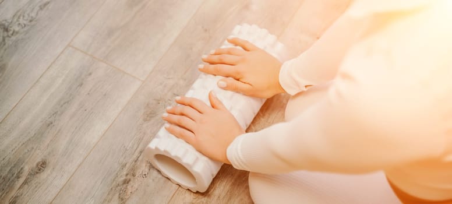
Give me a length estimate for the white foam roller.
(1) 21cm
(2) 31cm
(2) 31cm
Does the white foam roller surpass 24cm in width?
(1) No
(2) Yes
(1) No
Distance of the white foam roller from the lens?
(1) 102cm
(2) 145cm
(1) 102cm
